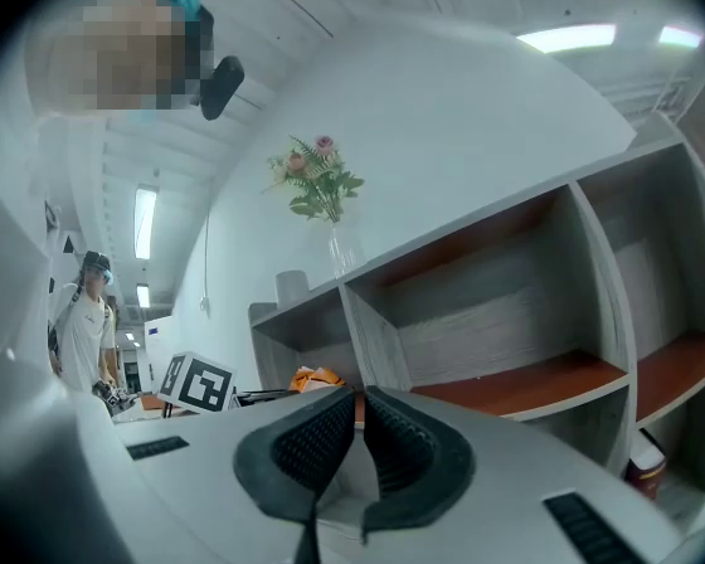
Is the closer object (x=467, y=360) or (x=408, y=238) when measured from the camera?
(x=467, y=360)

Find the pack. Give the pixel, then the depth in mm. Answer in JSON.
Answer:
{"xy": [311, 378], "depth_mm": 344}

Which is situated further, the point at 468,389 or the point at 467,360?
the point at 467,360

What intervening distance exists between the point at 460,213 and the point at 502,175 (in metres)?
0.110

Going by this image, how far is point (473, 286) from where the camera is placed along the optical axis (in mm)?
281

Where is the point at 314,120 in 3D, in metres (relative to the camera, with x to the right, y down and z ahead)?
(-0.155, -0.630, 0.617)

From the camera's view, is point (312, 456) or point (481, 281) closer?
point (312, 456)

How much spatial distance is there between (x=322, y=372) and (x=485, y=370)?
0.298 meters

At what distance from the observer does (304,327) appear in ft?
1.452

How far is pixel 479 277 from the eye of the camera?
0.277m

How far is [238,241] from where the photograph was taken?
881mm

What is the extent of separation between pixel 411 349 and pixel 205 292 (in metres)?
1.492

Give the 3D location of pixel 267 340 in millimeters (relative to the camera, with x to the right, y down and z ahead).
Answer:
(-221, 149, 458)

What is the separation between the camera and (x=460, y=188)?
0.311 meters

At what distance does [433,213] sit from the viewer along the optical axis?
1.112ft

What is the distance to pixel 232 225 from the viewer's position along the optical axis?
97.1cm

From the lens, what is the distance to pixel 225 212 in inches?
42.75

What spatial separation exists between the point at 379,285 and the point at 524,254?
0.249 m
